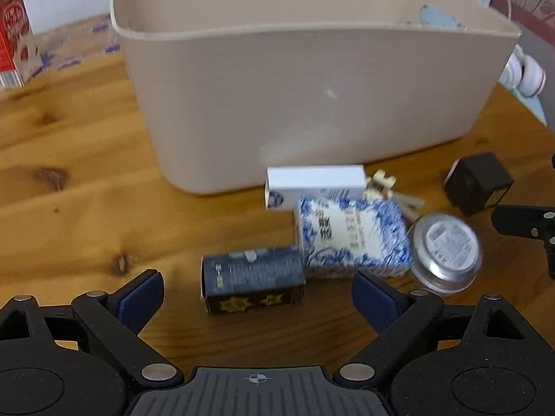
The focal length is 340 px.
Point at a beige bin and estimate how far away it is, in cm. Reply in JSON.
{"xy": [258, 60], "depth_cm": 13.7}
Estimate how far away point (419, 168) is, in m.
0.244
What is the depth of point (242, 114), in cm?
16.1
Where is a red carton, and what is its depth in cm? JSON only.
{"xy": [2, 20], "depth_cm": 26.0}
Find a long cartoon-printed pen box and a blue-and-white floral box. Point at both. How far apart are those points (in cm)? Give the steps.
Long cartoon-printed pen box: at (255, 278), depth ~ 16.0 cm
Blue-and-white floral box: at (343, 237), depth ~ 17.6 cm
Offset in the image plane ~ 5.0 cm
Depth offset = 17.6 - 16.0 = 1.6 cm
Distance = sqrt(offset in the image plane**2 + depth offset**2) = sqrt(5.0**2 + 1.6**2) = 5.2 cm
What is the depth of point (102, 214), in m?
0.210
